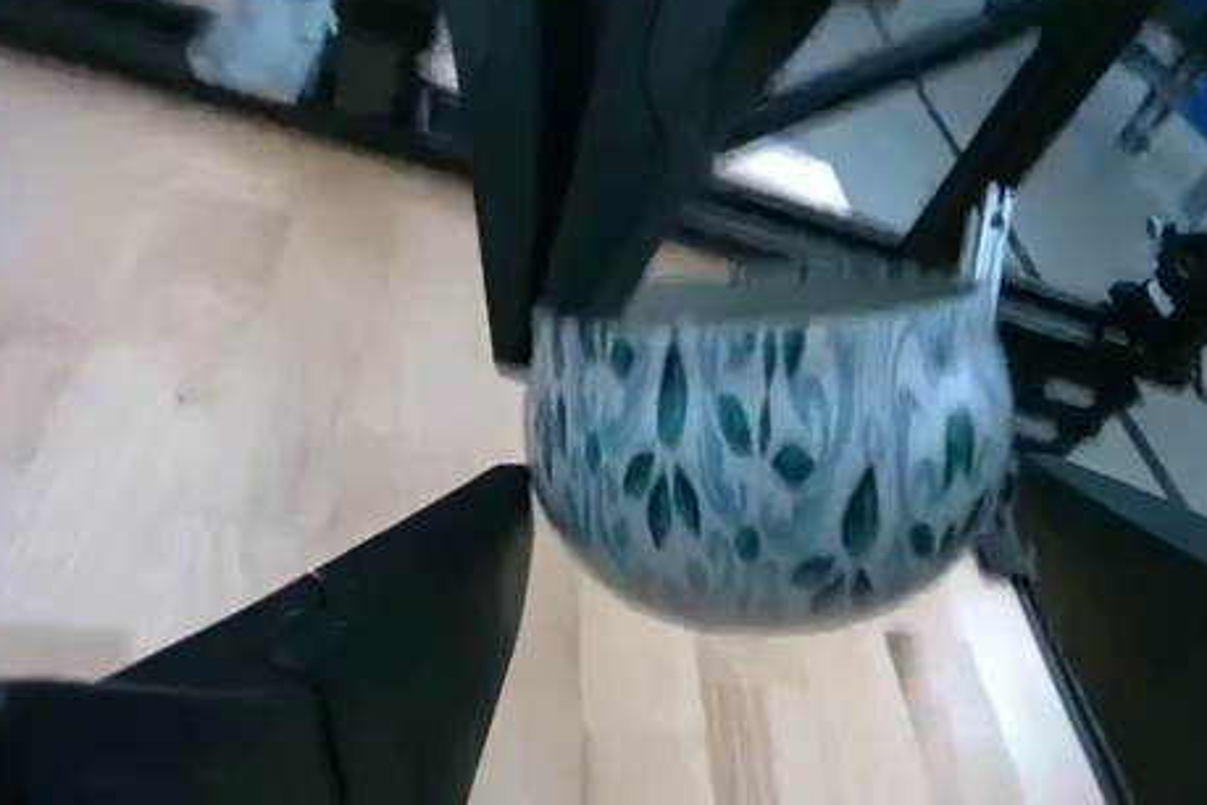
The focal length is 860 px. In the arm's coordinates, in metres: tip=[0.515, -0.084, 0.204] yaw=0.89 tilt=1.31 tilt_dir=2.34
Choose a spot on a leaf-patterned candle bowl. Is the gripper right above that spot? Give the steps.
Leaf-patterned candle bowl: at (761, 461)
Spot straight below the gripper: (769, 488)
Error right in the picture ≈ -0.011 m
Error up in the picture ≈ -0.015 m (as if seen from straight overhead; perspective puts the point's pixel above the landing spot)
Picture right, in the arm's axes = (cos(yaw), sin(yaw)) = (cos(0.89), sin(0.89)) = (0.629, 0.777)
Picture up, in the arm's axes = (-sin(yaw), cos(yaw)) = (-0.777, 0.629)
Move = error right * picture right + error up * picture up = -0.011 * (0.629, 0.777) + (-0.015) * (-0.777, 0.629) = (0.005, -0.018) m
Target = tip + move = (0.515, -0.084) + (0.005, -0.018) = (0.520, -0.102) m
Length of the move = sqrt(0.005^2 + (-0.018)^2) = 0.019 m
Lined up (within 0.02 m)? 0.019 < 0.02, so yes
